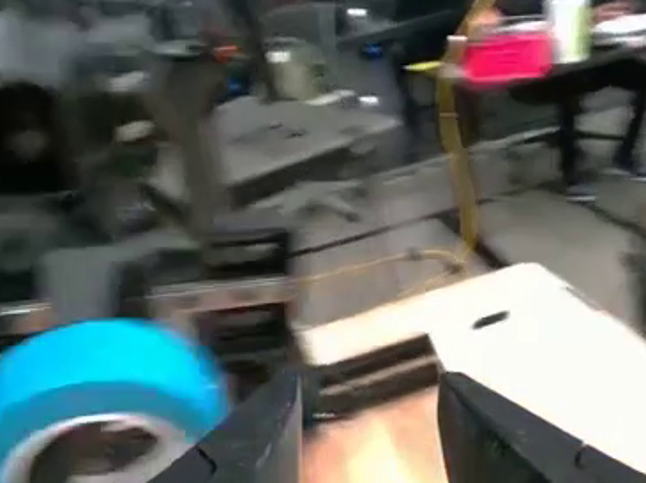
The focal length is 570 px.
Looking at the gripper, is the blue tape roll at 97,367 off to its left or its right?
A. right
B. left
B.
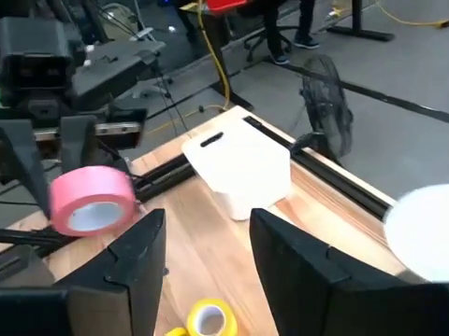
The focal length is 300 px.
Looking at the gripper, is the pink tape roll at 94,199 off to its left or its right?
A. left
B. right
A.
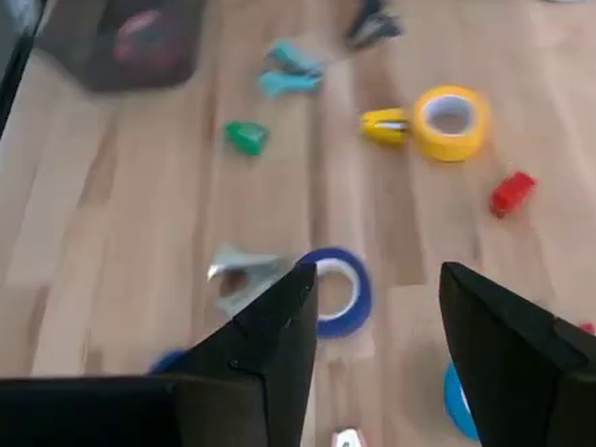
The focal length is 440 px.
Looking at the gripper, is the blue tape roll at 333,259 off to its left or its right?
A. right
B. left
B.
